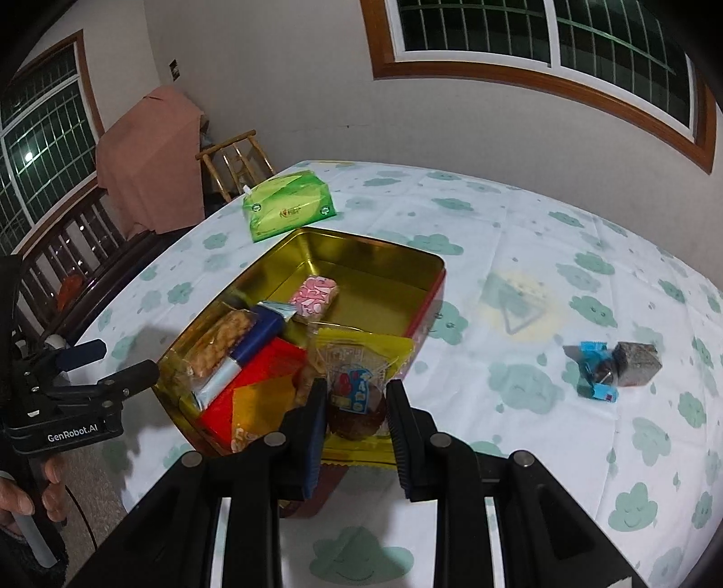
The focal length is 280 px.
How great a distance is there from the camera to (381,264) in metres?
0.282

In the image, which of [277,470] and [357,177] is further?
[357,177]

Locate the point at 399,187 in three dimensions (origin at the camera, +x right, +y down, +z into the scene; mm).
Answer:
(77, -223, 457)

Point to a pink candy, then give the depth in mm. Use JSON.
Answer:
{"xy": [315, 293], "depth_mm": 262}

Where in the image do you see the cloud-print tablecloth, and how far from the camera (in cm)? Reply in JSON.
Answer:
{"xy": [542, 452], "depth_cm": 15.2}

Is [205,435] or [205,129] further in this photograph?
[205,129]

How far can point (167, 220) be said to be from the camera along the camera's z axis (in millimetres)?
1611

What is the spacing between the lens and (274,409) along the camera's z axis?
6.41 inches

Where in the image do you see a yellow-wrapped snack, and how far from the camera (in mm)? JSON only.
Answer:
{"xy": [361, 362], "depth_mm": 111}

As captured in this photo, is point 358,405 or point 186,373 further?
point 186,373

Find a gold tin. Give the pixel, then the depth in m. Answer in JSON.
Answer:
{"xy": [361, 253], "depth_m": 0.285}

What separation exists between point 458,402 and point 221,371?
19.3cm

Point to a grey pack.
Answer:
[637, 362]

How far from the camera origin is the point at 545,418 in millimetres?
169

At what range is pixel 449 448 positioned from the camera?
71 millimetres

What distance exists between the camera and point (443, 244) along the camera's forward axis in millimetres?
329

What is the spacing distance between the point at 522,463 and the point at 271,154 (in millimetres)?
1900

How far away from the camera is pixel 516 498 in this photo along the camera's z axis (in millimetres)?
52

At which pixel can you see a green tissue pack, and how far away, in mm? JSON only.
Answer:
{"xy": [289, 208], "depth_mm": 378}

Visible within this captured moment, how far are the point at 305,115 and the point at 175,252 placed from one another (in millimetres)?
1227

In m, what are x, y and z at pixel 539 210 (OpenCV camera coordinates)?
(0.306, -0.171, 0.366)

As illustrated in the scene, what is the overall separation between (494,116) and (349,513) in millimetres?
1208

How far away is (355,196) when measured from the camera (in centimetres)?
45.4
